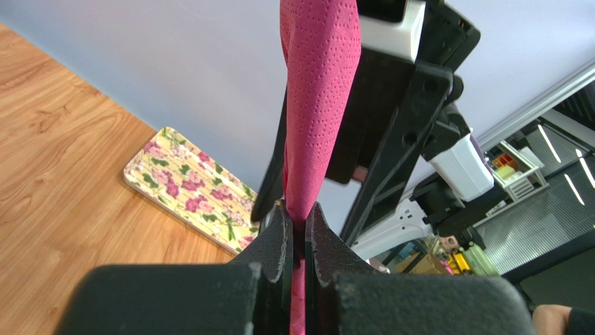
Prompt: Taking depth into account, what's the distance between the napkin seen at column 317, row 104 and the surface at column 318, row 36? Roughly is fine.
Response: It's about 2 centimetres.

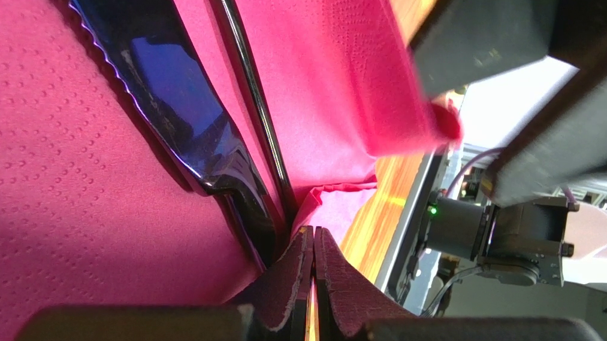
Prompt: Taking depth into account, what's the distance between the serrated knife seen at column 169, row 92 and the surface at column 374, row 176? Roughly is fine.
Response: It's about 14 centimetres.

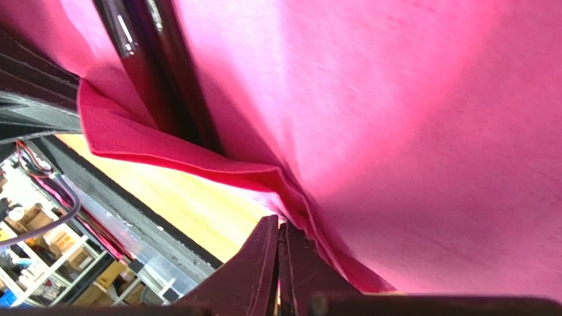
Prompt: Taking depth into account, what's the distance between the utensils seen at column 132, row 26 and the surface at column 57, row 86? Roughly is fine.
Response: It's about 7 centimetres.

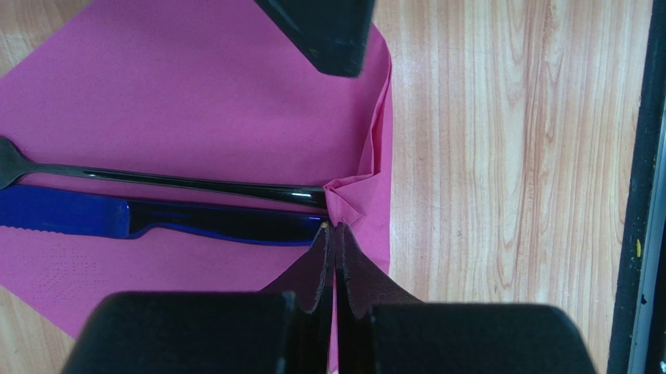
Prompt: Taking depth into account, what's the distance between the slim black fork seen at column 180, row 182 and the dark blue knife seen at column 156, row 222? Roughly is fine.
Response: It's about 2 centimetres.

